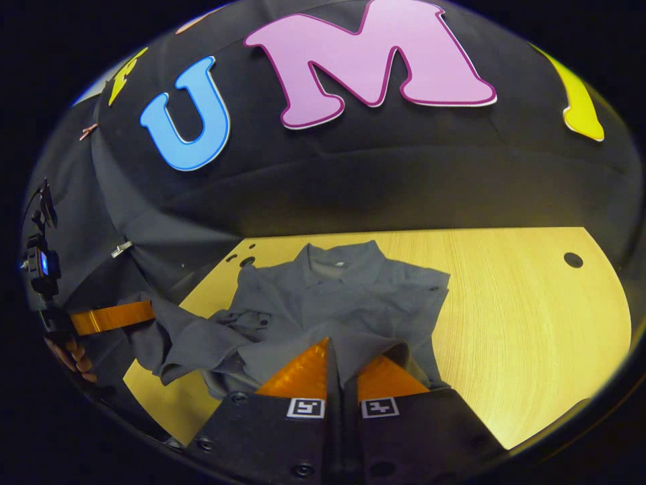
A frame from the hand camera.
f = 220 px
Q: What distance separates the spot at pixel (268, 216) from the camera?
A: Estimated at 60.8 centimetres.
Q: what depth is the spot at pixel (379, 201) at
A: Maybe 45.9 centimetres.
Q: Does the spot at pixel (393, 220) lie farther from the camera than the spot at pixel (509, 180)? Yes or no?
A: Yes
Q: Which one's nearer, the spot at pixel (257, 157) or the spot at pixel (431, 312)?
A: The spot at pixel (431, 312), it seems.
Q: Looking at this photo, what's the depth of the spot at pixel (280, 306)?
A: 36.2 centimetres, roughly.
